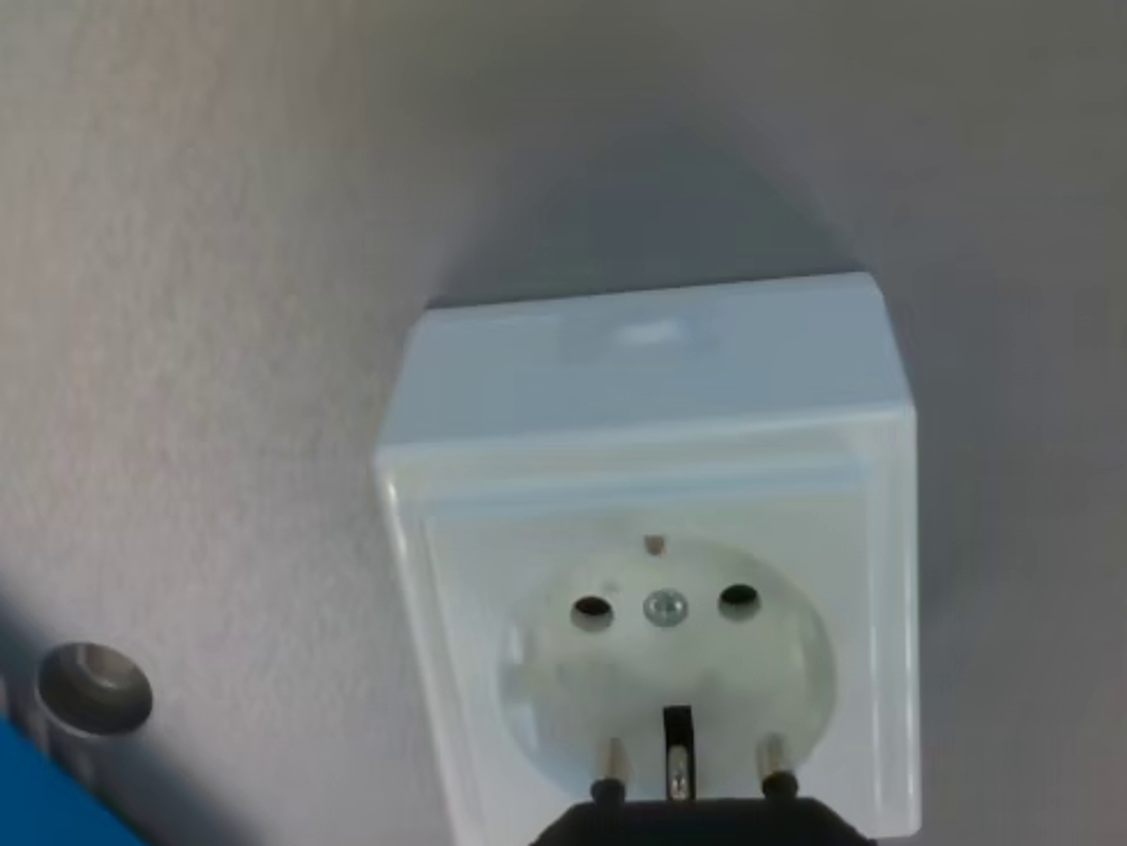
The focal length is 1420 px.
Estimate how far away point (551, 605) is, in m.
0.175
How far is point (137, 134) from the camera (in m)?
0.181
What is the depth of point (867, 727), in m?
0.167
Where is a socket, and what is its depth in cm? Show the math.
Position in the image: (648, 494)
Opposite edges: (405, 587), (913, 552)
Span in pixels = √((913 - 405)² + (587 - 552)²) = 509 px
True span ≈ 5.7 cm
Depth = focal length × true span / span in pixels = 1420 × 5.7 / 509 = 15.9 cm
